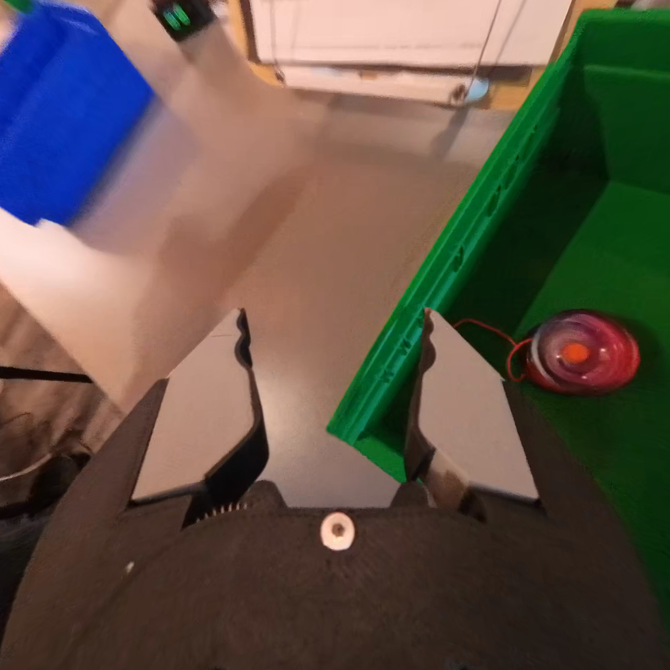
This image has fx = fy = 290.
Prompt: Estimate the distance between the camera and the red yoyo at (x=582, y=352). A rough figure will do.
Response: Looks like 181 millimetres.

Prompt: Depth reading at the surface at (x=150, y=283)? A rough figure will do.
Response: 381 millimetres or so.

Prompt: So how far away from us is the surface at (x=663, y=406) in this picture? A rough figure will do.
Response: Estimated at 190 millimetres.

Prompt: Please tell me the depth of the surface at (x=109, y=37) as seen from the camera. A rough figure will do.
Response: Roughly 394 millimetres from the viewpoint.

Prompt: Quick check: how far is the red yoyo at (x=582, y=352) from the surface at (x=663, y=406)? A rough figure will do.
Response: Looks like 72 millimetres.

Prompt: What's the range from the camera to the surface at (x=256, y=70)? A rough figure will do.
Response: Roughly 332 millimetres from the viewpoint.

